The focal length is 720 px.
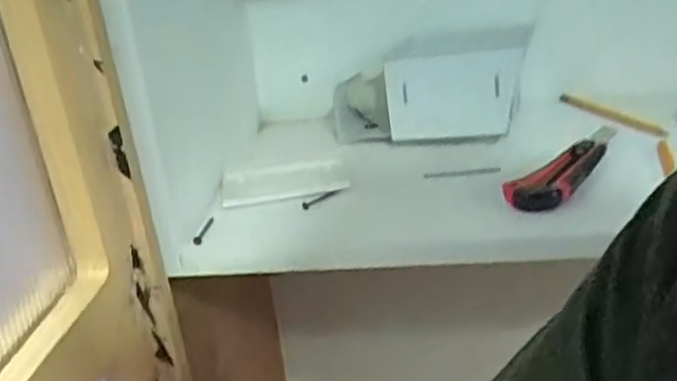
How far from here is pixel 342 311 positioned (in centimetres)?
102.3

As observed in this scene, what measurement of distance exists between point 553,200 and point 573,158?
0.206ft

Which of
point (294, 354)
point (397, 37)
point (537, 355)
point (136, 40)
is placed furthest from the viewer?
point (294, 354)

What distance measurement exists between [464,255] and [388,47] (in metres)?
0.40

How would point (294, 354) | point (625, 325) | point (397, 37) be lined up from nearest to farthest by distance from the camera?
point (625, 325), point (397, 37), point (294, 354)

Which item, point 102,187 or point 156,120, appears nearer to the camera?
point 102,187

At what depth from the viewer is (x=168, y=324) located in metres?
0.55

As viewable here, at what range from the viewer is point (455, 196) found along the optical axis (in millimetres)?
590

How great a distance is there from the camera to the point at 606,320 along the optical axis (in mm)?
310

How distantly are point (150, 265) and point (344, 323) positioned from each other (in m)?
0.54

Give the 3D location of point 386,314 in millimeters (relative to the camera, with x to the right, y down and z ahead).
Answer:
(70, 182, 1058)

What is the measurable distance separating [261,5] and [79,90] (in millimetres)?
213

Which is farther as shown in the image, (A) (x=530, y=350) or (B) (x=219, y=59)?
(B) (x=219, y=59)

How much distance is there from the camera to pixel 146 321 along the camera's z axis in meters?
0.52

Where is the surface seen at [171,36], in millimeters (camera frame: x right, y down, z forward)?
(-149, -137, 643)

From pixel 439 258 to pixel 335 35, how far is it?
35.4 cm

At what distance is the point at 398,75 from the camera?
0.66m

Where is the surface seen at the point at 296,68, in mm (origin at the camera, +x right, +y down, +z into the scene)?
(-46, -135, 797)

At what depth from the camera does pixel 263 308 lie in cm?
95.2

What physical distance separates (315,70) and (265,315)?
0.34 metres

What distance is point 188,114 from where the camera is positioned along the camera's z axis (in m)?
0.82

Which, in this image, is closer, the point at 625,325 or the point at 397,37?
the point at 625,325

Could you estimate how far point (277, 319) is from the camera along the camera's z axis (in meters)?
0.98
